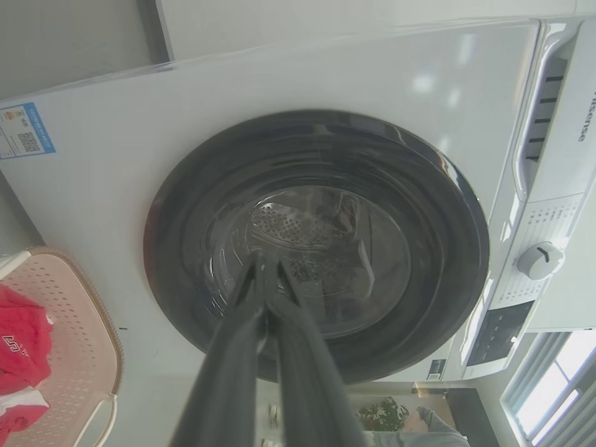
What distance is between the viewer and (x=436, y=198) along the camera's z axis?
1.233ft

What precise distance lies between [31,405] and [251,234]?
383 mm

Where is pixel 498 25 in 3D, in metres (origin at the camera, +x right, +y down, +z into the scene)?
(0.198, -0.197, 0.318)

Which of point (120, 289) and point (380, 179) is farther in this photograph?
point (120, 289)

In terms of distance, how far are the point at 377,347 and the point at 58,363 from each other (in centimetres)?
57.3

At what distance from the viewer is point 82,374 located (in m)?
0.49

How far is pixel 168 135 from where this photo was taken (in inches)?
15.22

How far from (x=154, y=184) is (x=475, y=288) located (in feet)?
1.51

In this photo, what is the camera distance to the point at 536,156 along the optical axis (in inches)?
15.24

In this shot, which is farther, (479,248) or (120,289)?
(120,289)

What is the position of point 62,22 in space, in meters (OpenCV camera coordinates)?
(-0.508, -0.439, 0.616)

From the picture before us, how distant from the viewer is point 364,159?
1.199 feet

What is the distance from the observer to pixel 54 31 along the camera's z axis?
1.948ft

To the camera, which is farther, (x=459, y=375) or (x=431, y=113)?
(x=459, y=375)

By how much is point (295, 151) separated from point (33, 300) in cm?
48.0

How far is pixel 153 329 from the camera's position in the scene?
602 millimetres

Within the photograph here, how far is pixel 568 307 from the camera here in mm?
554

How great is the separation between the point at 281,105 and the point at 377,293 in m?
0.33

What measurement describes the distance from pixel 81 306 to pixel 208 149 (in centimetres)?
35.3

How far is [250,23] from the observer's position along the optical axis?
918 millimetres

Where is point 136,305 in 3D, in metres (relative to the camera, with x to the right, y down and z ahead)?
(-0.314, 0.160, 0.565)
